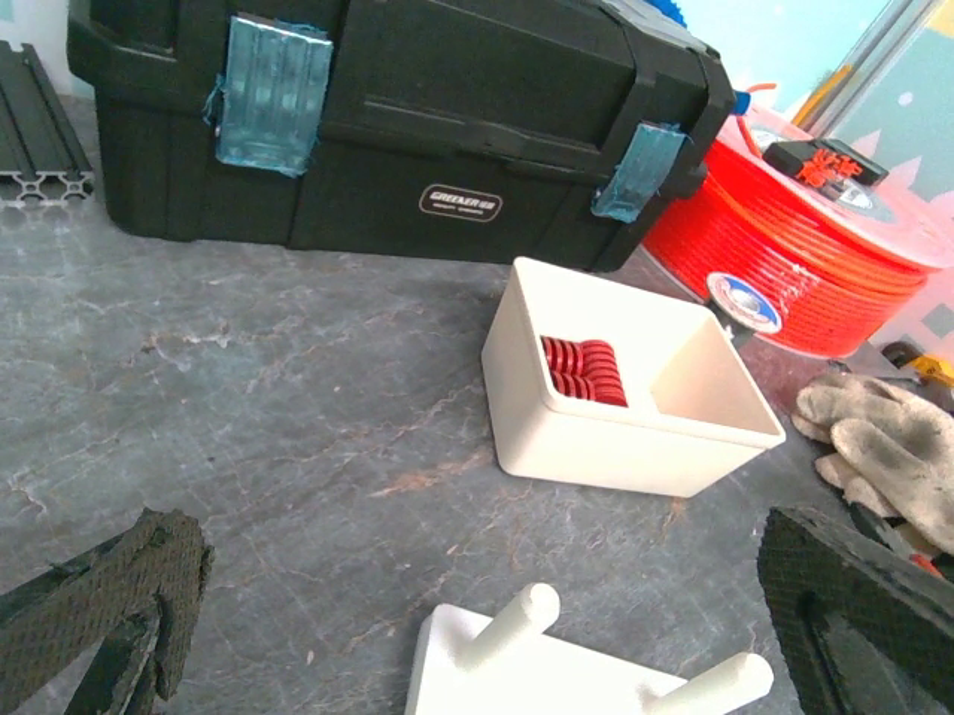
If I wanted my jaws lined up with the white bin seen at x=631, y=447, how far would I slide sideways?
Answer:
7.3 cm right
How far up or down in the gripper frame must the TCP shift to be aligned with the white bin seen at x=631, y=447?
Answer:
9.8 cm down
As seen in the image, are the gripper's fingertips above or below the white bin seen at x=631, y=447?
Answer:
below
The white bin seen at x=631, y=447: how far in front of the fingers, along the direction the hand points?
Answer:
18.2 cm
